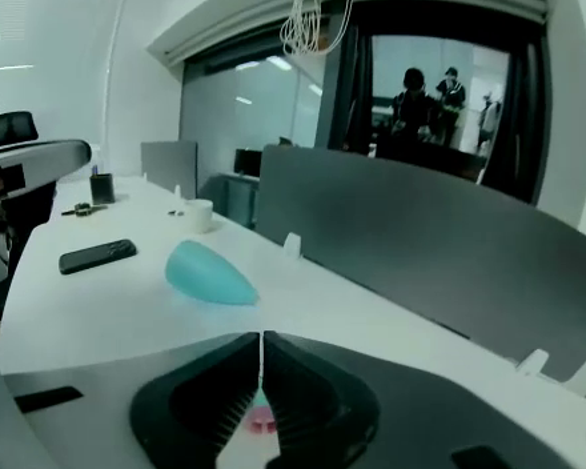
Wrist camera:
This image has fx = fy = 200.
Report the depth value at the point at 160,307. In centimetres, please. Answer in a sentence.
That's 25.7 centimeters.
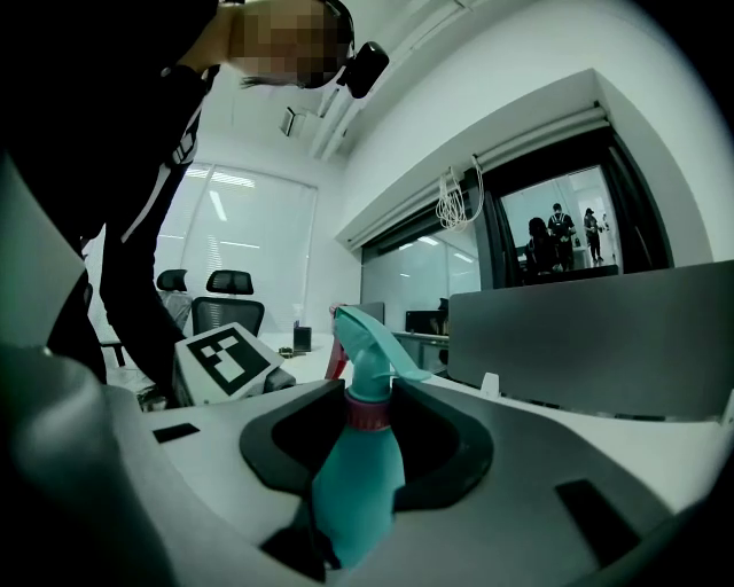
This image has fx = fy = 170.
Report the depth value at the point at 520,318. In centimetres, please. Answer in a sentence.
That's 29.5 centimeters.
